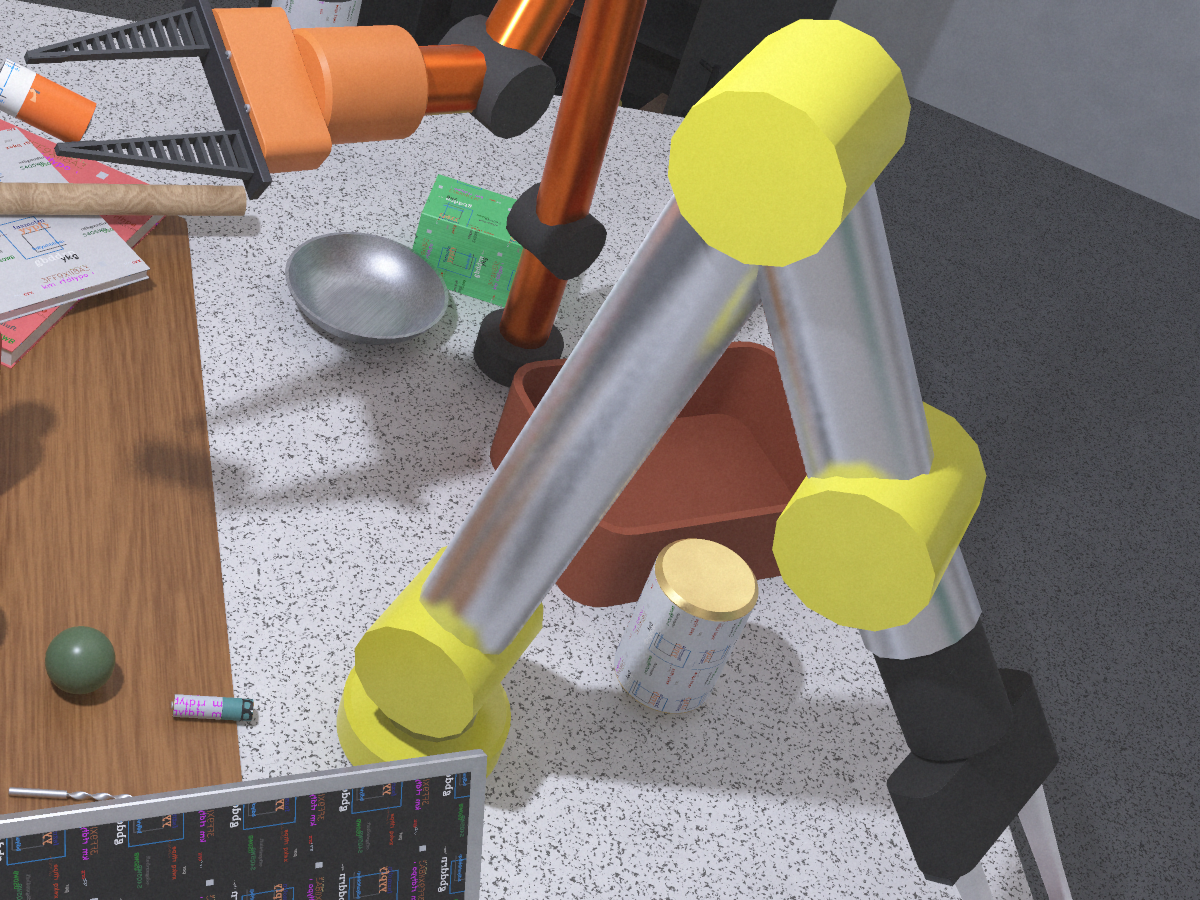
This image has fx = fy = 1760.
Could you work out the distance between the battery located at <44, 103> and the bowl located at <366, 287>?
about 576mm
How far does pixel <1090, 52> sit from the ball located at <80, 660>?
about 3078mm
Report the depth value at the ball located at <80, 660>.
about 1087mm
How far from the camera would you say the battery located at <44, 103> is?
about 914mm
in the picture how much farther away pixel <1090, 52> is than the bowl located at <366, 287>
about 2199mm
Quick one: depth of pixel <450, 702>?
about 1062mm
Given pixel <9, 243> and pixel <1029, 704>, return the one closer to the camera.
pixel <1029, 704>
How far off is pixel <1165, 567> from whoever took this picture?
about 2919mm
